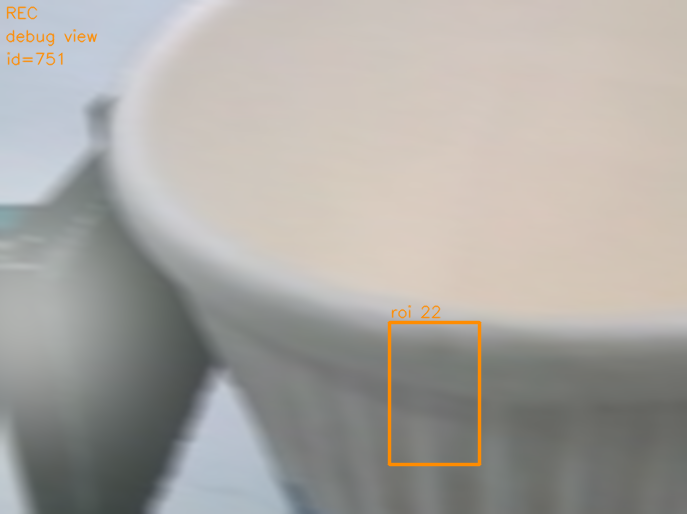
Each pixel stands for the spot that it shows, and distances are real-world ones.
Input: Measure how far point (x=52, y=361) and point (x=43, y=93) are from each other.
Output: ~28.3 centimeters
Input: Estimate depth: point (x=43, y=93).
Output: ~34.5 centimeters
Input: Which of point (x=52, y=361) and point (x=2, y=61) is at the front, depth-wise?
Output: point (x=52, y=361)
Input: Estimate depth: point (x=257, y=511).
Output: ~18.9 centimeters
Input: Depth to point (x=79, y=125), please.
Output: ~32.0 centimeters
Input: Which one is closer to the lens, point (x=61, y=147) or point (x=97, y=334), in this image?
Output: point (x=97, y=334)
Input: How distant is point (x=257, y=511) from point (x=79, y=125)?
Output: ~17.0 centimeters
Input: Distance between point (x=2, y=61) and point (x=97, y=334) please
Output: ~31.5 centimeters
